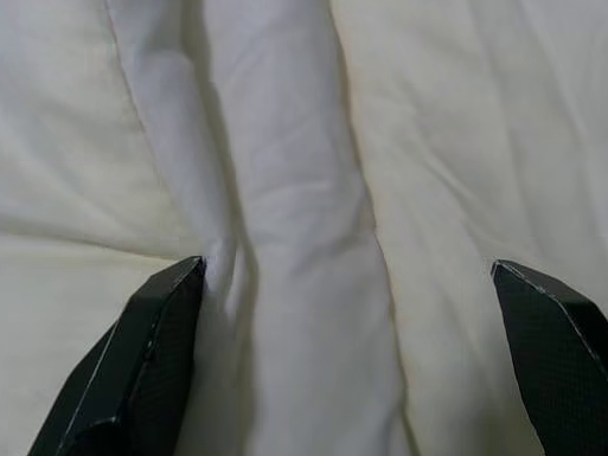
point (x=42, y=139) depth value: 12 cm
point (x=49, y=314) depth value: 11 cm
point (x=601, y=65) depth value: 14 cm
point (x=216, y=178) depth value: 11 cm
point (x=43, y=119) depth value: 12 cm
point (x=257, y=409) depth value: 9 cm
